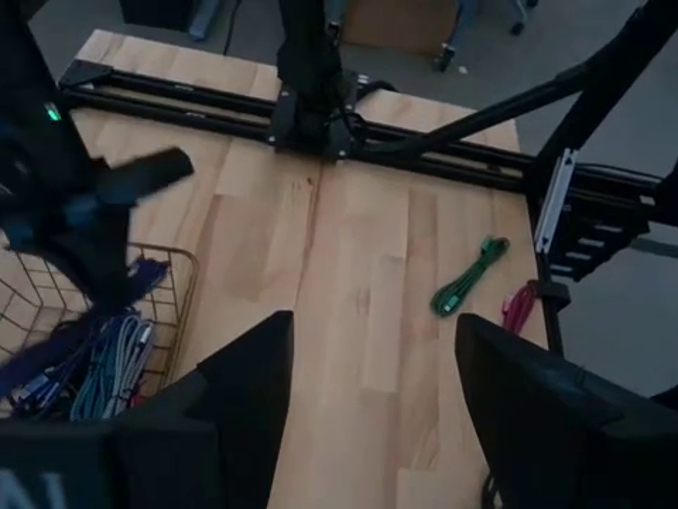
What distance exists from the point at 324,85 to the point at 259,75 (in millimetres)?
210

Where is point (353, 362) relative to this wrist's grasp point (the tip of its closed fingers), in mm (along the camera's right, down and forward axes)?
(7, 109, 437)

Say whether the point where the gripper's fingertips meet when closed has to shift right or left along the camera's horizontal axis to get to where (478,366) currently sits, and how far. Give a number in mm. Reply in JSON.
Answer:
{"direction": "right", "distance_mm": 18}

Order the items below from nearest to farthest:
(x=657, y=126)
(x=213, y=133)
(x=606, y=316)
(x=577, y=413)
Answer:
(x=577, y=413) < (x=213, y=133) < (x=606, y=316) < (x=657, y=126)

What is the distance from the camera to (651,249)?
6.657ft

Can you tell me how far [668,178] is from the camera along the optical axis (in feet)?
2.479

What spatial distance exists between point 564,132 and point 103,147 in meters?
0.663

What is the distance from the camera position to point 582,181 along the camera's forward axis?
0.776 metres

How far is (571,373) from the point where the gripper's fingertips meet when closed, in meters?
0.045

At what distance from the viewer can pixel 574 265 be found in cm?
87.5

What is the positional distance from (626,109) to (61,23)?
3010mm

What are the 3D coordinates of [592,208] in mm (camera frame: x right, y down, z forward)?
(423, -77, 757)

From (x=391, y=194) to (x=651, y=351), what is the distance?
158.2cm

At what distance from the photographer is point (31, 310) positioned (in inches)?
20.28

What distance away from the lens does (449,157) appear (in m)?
0.760

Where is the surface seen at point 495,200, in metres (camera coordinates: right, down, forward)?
(0.251, -0.088, 0.735)

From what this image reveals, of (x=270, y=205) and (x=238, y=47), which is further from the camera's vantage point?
(x=238, y=47)

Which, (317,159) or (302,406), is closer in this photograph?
(302,406)

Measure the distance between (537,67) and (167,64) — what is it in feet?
8.111

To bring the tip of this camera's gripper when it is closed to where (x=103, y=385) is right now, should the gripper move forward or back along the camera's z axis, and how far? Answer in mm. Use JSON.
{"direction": "forward", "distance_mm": 336}

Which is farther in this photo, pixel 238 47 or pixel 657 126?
pixel 657 126

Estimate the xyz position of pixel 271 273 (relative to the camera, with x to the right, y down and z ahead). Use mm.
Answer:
(-87, 25, 593)

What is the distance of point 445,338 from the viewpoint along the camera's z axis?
585 millimetres

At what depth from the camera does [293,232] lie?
2.077ft

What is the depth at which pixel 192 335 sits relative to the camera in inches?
20.87

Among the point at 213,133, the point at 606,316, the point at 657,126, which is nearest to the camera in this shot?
the point at 213,133

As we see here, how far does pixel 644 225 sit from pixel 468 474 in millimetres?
548
